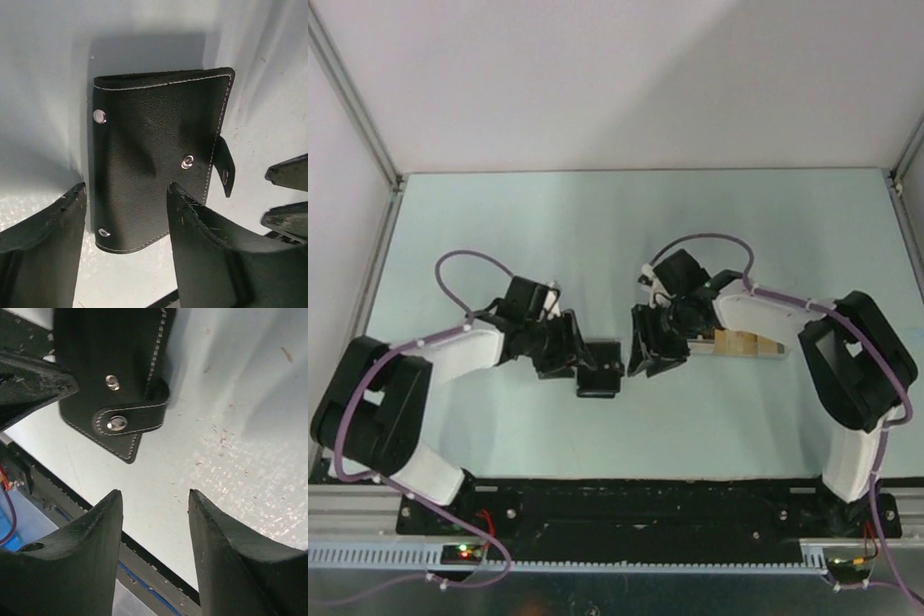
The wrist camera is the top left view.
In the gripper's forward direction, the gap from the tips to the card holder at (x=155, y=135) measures 15 mm.
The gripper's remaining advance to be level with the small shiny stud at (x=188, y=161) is 20 mm.
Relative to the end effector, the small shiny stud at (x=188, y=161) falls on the right.
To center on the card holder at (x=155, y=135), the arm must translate right.
